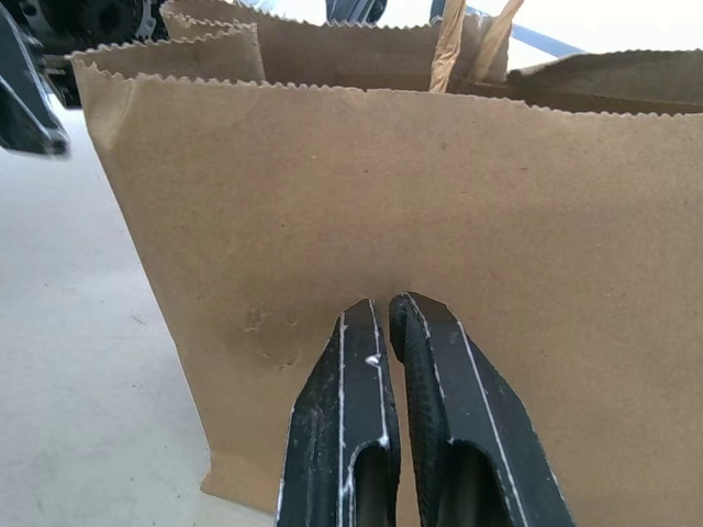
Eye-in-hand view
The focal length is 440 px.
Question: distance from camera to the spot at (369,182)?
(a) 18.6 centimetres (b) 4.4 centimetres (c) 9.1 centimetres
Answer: (c)

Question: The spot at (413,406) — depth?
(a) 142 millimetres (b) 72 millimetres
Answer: (b)

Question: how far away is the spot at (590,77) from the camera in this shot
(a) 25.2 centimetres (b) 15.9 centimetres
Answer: (b)

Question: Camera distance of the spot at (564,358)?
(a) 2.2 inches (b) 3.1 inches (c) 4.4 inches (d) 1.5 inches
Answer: (c)

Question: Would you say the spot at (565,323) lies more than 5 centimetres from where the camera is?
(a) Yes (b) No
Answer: (a)

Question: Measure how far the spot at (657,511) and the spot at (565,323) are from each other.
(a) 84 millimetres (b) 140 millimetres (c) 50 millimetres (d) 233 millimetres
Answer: (a)

